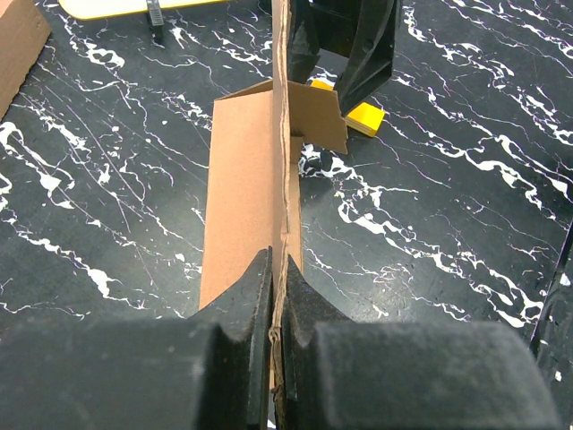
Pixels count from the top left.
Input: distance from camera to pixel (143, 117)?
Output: From where the picture was taken, pixel (143, 117) is about 36.3 centimetres away.
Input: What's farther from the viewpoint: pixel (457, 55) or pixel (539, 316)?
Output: Between pixel (457, 55) and pixel (539, 316), the greater distance from the camera belongs to pixel (457, 55).
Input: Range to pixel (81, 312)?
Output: Pixel (81, 312) sits 28.5 centimetres from the camera.
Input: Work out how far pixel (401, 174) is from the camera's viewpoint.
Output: Pixel (401, 174) appears at a camera distance of 37.3 centimetres.
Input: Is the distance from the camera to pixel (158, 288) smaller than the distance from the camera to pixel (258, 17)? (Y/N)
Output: Y
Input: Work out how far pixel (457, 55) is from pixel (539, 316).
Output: The Euclidean distance from pixel (457, 55) to pixel (539, 316) measures 33.0 centimetres.
